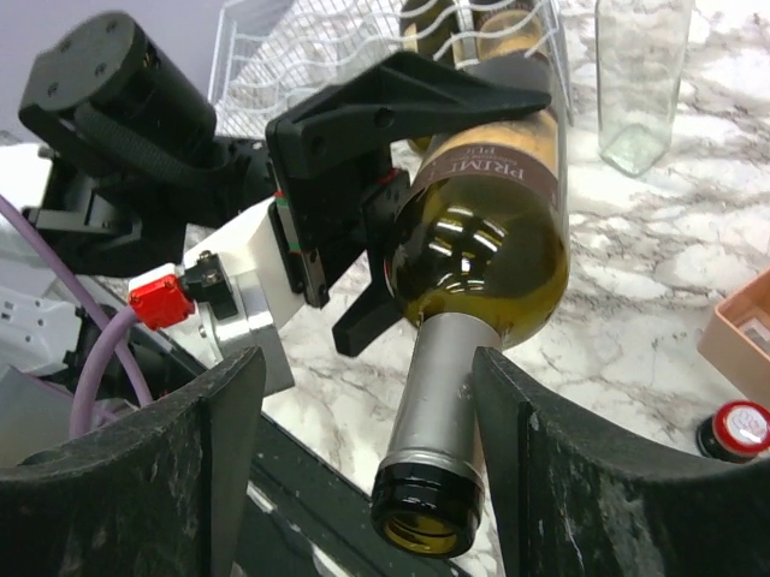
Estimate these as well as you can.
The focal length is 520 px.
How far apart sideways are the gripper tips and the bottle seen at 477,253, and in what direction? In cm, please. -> right by 3.6
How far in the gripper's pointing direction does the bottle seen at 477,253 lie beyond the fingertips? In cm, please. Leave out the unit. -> 4.7
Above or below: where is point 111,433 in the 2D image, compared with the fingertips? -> below
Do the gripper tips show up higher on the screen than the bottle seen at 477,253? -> no
